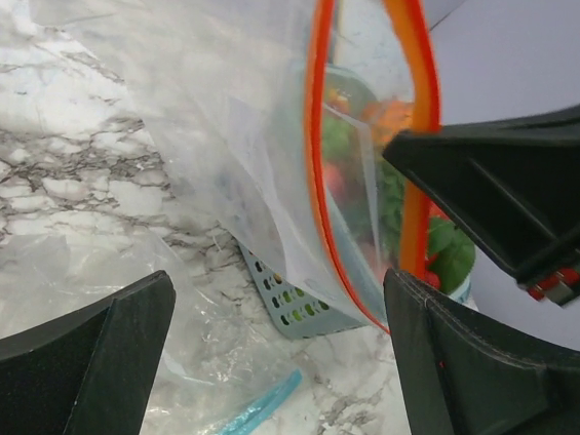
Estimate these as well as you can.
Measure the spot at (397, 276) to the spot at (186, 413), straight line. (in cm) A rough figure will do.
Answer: 30cm
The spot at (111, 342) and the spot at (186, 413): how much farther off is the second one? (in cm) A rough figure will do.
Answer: 26cm
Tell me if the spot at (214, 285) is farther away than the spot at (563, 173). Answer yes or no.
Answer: yes
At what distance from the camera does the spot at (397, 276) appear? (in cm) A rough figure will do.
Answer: 14cm
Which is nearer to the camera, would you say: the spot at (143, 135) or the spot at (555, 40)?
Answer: the spot at (143, 135)
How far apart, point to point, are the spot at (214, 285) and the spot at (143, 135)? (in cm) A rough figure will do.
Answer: 19cm
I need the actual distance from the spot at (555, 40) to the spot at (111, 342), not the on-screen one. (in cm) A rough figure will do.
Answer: 92cm
